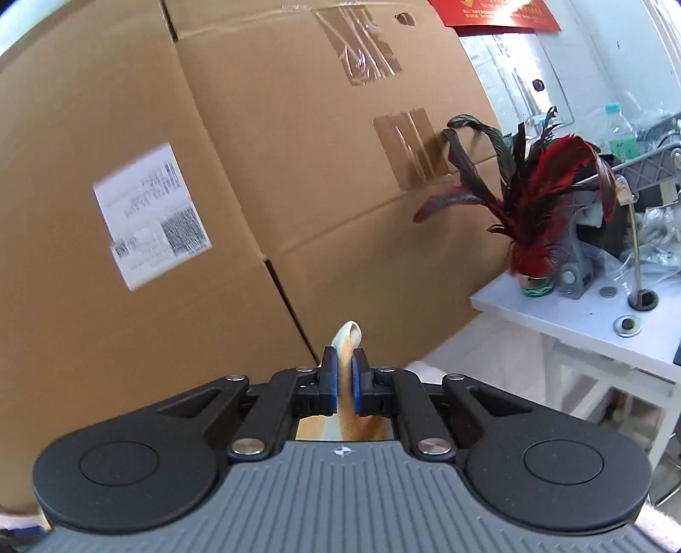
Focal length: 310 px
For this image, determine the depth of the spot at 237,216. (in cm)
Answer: 23.2 cm.
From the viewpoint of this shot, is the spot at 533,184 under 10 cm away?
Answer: No.
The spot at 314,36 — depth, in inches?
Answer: 9.1 in.
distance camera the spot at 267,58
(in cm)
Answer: 22.1 cm.
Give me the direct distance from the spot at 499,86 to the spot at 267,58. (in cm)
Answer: 30.9 cm.
